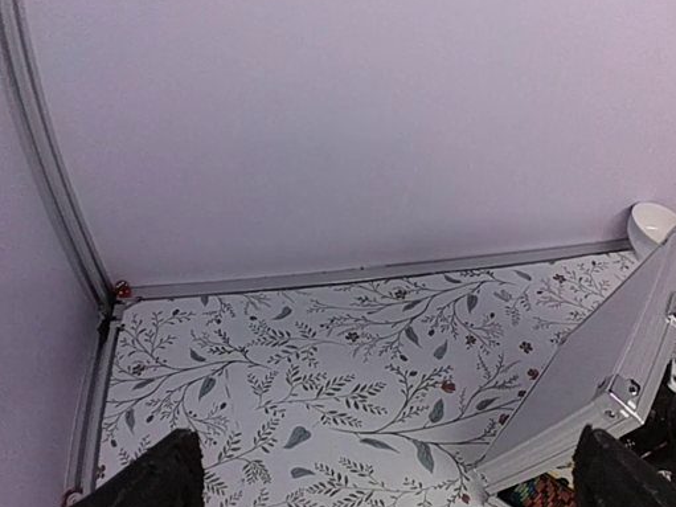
Forward distance along the approach axis, fingertips to the case lid?
12.0 centimeters more.
For the next grasp on the case lid, shift left or shift right?
Right, as far as I can tell.
